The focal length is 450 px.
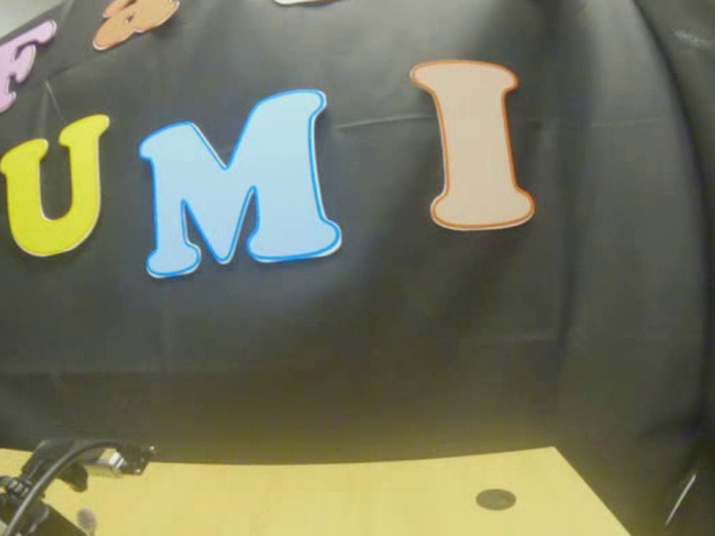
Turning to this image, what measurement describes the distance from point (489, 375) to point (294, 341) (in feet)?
0.997

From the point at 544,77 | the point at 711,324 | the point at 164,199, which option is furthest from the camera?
the point at 164,199

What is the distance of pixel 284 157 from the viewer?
2.170ft

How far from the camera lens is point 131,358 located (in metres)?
0.713

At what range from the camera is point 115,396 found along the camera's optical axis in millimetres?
715

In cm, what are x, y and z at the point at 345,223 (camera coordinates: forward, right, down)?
(64.7, -1.8, -7.4)

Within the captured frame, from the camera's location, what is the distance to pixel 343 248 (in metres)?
0.647

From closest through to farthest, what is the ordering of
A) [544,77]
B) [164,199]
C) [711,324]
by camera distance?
[711,324] < [544,77] < [164,199]

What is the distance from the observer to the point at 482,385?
62.6 cm

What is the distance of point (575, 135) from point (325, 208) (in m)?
0.399

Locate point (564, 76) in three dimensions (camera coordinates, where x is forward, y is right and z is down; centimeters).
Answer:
(58.8, 31.8, -36.7)

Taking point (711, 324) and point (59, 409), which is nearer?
point (711, 324)

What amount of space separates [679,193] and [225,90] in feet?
2.461

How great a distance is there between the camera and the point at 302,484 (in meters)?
0.560

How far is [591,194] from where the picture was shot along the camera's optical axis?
0.578m

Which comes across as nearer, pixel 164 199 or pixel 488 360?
pixel 488 360

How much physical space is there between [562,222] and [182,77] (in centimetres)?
70.3

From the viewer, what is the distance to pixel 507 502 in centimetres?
46.6

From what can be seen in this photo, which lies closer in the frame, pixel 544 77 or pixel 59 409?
pixel 544 77

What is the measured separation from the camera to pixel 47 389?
2.397 ft

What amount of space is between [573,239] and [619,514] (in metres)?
0.520

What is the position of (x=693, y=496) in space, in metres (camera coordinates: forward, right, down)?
(0.457, 0.548, 0.366)

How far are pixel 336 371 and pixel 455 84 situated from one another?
52.8 centimetres
